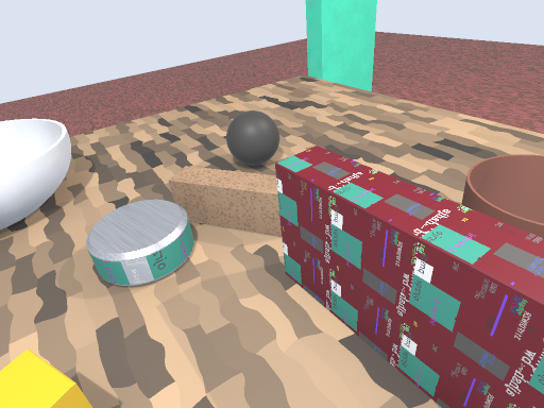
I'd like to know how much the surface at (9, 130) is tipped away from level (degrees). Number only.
84

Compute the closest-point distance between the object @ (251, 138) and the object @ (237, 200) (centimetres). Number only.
8

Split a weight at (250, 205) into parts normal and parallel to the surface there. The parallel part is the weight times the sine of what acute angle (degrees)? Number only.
90

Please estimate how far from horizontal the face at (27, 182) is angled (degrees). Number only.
79

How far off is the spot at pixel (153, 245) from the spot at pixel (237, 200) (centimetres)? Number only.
8

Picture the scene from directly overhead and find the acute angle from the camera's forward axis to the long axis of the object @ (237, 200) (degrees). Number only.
65

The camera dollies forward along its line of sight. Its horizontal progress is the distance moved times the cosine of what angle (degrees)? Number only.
33

